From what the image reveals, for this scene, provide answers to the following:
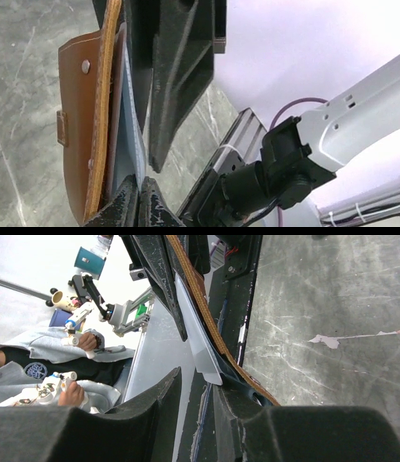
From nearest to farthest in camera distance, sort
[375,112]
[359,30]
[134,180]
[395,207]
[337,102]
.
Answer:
[134,180] < [375,112] < [337,102] < [359,30] < [395,207]

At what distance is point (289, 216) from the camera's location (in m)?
0.660

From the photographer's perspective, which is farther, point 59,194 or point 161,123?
point 59,194

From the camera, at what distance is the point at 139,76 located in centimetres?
17.9

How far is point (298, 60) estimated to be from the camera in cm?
70.6

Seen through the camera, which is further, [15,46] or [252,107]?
[252,107]

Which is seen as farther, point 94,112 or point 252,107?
point 252,107

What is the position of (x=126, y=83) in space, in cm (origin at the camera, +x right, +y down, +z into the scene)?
(-2.7, -1.1, 13.2)

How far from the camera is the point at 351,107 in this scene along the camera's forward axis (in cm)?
39.7

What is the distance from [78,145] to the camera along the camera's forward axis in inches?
5.54

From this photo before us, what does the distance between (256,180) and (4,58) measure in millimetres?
324

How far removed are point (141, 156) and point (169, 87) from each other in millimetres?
43

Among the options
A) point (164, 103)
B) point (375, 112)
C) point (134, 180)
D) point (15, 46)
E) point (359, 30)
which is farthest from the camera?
point (359, 30)

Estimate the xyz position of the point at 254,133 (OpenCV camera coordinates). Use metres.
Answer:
(0.105, 0.041, 0.731)

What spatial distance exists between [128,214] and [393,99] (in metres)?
0.345

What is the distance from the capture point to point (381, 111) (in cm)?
37.9

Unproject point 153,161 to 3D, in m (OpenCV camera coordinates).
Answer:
(-0.023, 0.023, 0.172)

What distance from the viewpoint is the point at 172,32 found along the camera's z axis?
166mm

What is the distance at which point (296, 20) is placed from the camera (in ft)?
2.224

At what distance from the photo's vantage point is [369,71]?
2.218ft

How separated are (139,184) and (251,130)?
0.613 m

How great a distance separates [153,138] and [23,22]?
0.942 ft

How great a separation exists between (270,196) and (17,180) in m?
0.301
